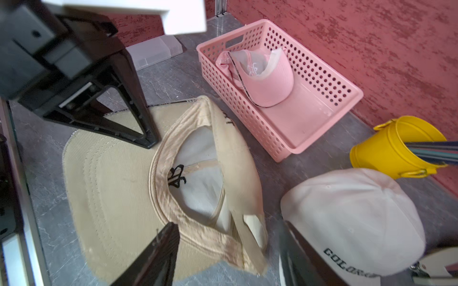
Q: If the gripper moved left, as seen from its wrist camera, would that carry it toward the tan cap at 121,200?
A: yes
Q: In the camera image, which side of the tan cap at 121,200, left or right, is the one farther from the gripper?
A: left
